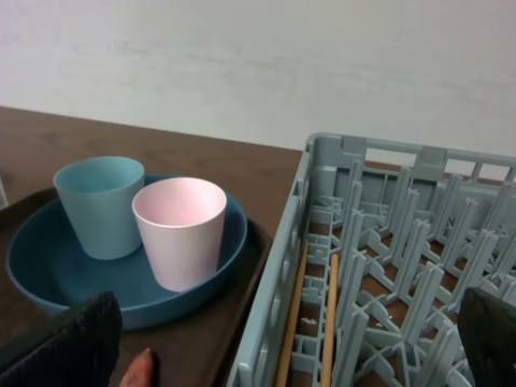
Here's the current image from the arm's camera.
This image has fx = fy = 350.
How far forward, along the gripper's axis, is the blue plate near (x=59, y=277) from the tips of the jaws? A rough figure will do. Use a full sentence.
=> The forward distance from the fingertips along the gripper's pointing direction to the blue plate near (x=59, y=277) is 177 mm.
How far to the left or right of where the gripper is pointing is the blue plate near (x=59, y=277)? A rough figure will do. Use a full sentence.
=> The left-right offset of the blue plate near (x=59, y=277) with respect to the end effector is 200 mm left.
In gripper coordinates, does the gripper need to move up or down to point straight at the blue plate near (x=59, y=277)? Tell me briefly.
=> It's down.
